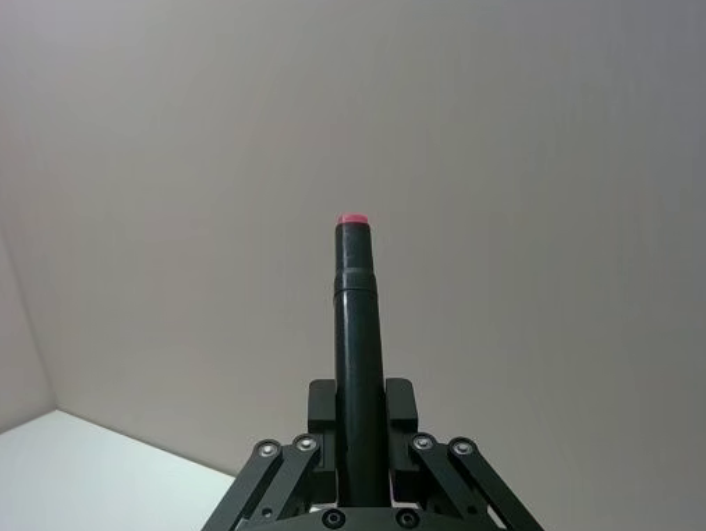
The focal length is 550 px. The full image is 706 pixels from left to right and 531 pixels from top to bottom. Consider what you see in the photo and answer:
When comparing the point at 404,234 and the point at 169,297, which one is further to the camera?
the point at 169,297

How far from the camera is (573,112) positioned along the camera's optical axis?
0.26m

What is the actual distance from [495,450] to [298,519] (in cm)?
24.7

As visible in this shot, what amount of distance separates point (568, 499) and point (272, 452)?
0.786 ft

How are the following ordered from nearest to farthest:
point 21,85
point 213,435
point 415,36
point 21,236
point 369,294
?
point 369,294 < point 415,36 < point 213,435 < point 21,85 < point 21,236

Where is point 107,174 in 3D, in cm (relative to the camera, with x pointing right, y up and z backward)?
(-25.0, 9.2, -54.6)

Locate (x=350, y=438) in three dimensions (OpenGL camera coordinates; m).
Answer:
(-0.001, -0.049, -0.153)

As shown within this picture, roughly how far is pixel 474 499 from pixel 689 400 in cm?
18.3

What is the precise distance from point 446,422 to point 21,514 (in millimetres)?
467

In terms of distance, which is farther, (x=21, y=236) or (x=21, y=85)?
(x=21, y=236)

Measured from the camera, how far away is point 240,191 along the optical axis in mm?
424

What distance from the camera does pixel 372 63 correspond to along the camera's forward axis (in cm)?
32.1

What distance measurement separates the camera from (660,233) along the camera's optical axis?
0.825ft

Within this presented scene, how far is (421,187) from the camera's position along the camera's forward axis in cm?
32.2

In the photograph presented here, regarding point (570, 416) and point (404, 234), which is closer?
point (570, 416)

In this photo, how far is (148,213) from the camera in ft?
1.69

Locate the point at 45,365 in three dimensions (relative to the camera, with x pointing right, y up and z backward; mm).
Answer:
(-481, -157, -824)

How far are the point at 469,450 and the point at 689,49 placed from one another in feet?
0.62

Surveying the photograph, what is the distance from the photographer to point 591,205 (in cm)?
26.7

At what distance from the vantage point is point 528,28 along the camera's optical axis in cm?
26.3

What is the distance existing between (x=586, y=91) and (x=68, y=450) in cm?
69.8

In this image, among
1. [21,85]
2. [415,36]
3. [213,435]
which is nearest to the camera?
[415,36]

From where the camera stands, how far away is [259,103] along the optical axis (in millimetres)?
387
